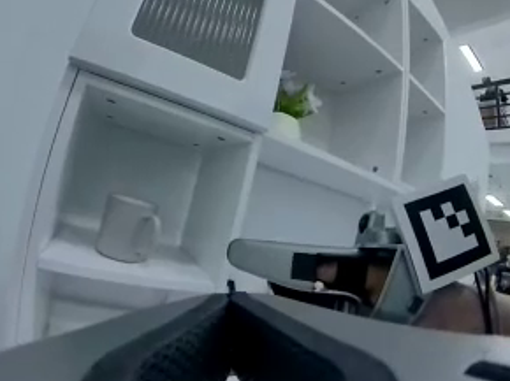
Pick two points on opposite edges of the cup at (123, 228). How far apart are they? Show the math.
Physical span ~ 8.6 cm
Opposite edges: (100, 223), (155, 236)
Apparent span = sqrt((155 - 100)**2 + (236 - 223)**2) = 57 px
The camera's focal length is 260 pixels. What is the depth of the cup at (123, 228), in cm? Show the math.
Depth = focal length * physical span / apparent span = 260 * 8.6 / 57 = 39.2 cm
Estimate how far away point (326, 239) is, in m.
0.799
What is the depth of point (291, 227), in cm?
73.9
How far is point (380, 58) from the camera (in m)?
0.596
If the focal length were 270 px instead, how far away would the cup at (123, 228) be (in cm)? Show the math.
Depth = focal length * physical span / apparent span = 270 * 8.6 / 57 = 40.7 cm
